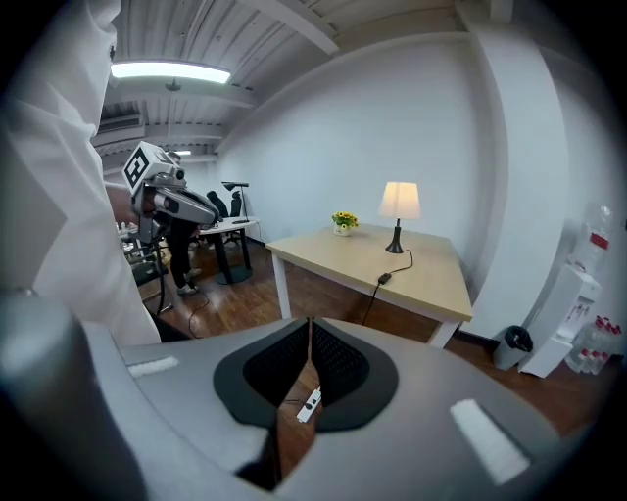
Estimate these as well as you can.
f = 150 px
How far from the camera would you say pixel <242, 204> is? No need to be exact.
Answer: About 10 feet.
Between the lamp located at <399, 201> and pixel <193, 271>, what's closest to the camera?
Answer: The nearer one is the lamp located at <399, 201>.
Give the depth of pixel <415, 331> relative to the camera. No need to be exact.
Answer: 3 feet from the camera.
